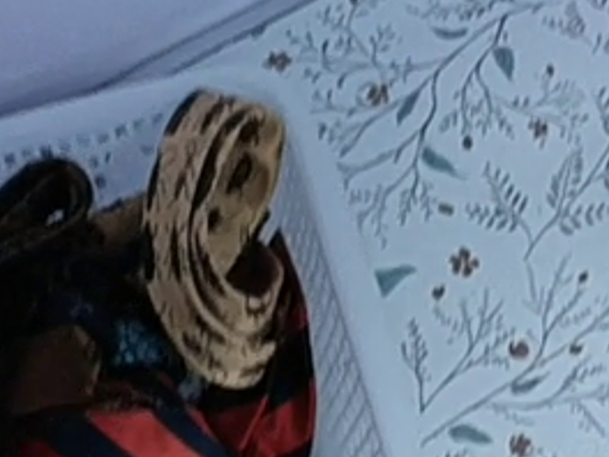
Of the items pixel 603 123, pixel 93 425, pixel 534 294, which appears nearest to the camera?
pixel 93 425

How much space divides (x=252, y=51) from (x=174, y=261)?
0.240 meters

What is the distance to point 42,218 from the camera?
367mm

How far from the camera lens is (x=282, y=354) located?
0.363 m

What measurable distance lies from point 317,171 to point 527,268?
148 millimetres

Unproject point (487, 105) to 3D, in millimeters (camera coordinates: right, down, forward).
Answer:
(118, -79, 492)

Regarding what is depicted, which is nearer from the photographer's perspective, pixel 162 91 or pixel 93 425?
pixel 93 425

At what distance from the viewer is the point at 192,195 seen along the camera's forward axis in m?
0.337

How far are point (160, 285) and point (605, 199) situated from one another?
0.267m

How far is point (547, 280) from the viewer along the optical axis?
426 millimetres

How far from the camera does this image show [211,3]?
1.808ft

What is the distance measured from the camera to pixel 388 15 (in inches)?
21.31

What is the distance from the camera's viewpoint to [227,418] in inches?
14.32

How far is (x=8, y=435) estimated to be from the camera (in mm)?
317

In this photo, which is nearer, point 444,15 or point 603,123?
point 603,123

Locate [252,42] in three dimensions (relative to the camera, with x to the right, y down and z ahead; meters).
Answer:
(-0.037, -0.129, 0.540)

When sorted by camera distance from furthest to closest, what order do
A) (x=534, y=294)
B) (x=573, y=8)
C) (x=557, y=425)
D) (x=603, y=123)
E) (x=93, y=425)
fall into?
(x=573, y=8) → (x=603, y=123) → (x=534, y=294) → (x=557, y=425) → (x=93, y=425)

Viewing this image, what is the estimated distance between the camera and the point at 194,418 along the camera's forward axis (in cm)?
34.8

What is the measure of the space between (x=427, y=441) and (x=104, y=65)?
0.336 m

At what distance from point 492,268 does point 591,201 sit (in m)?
0.076

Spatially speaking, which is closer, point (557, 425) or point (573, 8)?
point (557, 425)

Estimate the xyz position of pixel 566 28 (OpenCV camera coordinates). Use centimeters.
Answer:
(18.3, -13.9, 51.8)

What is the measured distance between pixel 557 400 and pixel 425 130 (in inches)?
7.42
